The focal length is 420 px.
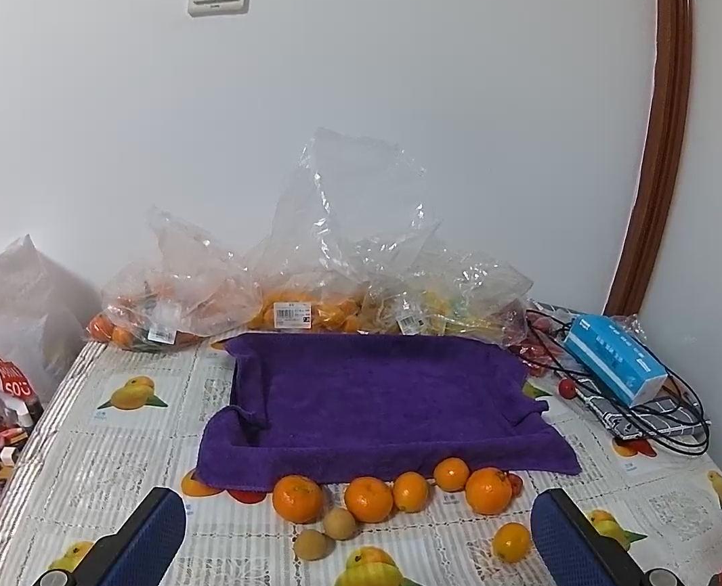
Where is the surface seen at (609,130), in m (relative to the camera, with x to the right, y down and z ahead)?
(0.458, -0.330, 0.645)

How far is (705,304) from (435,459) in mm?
592

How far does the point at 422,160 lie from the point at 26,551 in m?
0.712

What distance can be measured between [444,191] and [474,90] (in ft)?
0.596

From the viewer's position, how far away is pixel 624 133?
2.130 feet

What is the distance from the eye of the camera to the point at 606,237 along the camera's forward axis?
734 millimetres

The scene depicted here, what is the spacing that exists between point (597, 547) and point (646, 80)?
0.891 meters

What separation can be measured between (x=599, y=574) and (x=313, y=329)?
21.03 inches

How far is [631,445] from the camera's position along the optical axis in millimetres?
427

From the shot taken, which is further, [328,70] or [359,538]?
[328,70]

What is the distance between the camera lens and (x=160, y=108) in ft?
1.793

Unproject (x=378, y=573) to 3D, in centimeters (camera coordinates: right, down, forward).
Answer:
(1.4, 21.5, 26.9)

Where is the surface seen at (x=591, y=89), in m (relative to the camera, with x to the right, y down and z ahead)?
(0.408, -0.393, 0.611)

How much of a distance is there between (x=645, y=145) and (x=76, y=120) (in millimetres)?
1019

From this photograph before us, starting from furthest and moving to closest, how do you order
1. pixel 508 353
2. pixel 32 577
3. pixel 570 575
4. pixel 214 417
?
1. pixel 508 353
2. pixel 214 417
3. pixel 32 577
4. pixel 570 575

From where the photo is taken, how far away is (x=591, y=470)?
1.281ft

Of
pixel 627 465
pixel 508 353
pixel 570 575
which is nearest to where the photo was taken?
pixel 570 575

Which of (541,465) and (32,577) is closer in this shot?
(32,577)

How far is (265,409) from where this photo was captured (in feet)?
1.420

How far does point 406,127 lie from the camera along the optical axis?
0.618 metres

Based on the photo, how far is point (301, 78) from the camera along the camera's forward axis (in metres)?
0.566

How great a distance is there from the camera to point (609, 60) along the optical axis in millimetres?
588

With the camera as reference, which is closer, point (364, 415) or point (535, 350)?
point (364, 415)
